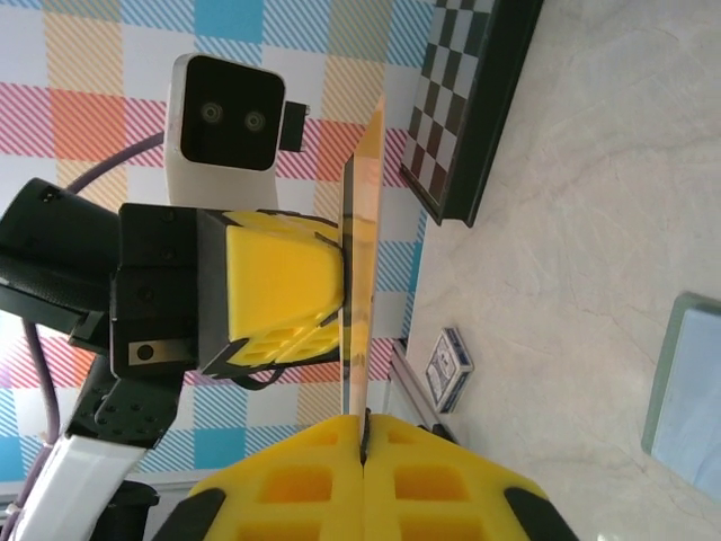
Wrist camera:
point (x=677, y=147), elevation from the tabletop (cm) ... 0.0
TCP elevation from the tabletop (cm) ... 23.0
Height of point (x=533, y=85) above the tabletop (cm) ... 0.0
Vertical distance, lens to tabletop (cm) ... 25.5
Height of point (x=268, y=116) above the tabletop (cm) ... 24.8
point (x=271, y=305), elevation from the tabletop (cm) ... 24.7
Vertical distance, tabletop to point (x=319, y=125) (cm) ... 16.0
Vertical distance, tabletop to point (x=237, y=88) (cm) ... 26.1
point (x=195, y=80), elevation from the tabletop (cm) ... 27.7
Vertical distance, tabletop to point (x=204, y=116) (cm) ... 27.4
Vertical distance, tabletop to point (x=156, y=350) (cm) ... 28.9
